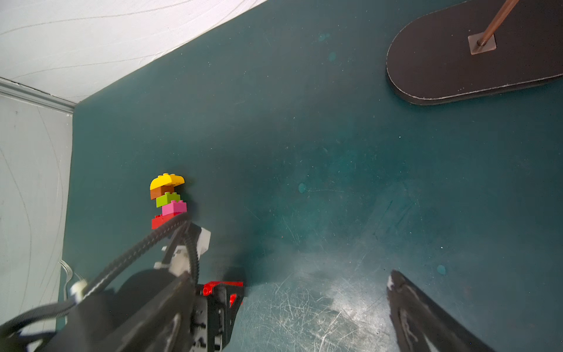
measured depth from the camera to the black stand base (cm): 27.3
